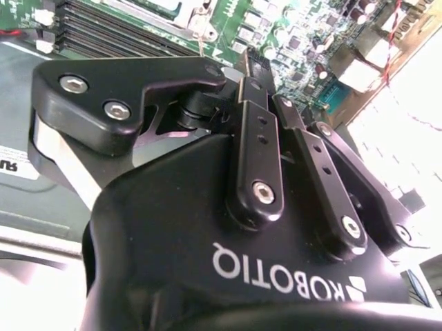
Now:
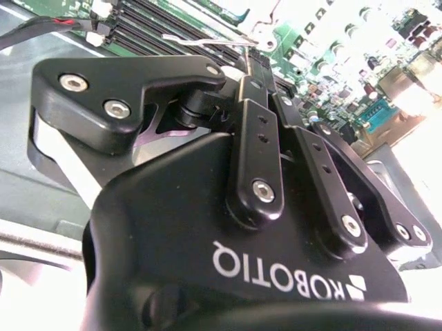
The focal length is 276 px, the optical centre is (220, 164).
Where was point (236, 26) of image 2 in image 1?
[173, 20]
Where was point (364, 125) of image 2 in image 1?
[325, 106]
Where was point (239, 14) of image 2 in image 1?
[172, 9]
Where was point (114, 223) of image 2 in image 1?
on the gripper
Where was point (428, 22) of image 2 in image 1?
out of view
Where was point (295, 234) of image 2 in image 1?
on the gripper
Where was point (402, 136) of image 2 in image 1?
[355, 113]
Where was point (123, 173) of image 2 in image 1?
on the gripper
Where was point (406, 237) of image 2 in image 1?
on the gripper
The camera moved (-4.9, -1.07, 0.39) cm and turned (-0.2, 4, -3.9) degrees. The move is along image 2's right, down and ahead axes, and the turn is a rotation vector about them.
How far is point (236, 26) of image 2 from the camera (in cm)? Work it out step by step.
Match in image 1: (173, 20)
Lens distortion: small
With the camera's turn undone = (173, 20) rotated by (0.2, -4, 3.9) degrees = (163, 13)
Shift in x = 163 - 236 = -73 px
Pixels from centre = 163 - 220 = -57 px
Depth = (focal length * move right - pixels from centre * move ahead) / shift = (276 * (-4.9) - (-57) * 0.39) / (-73) = (-1352.4 - (-22.23)) / (-73) = -1330.17 / (-73) = 18.2 cm
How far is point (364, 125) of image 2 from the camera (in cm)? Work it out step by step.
Match in image 1: (325, 106)
Lens distortion: small
With the camera's turn undone = (325, 106) rotated by (0.2, -4, 3.9) degrees = (307, 113)
Shift in x = 307 - 364 = -57 px
Pixels from centre = 307 - 220 = 87 px
Depth = (focal length * move right - pixels from centre * move ahead) / shift = (276 * (-4.9) - 87 * 0.39) / (-57) = (-1352.4 - 33.93) / (-57) = -1386.33 / (-57) = 24.3 cm
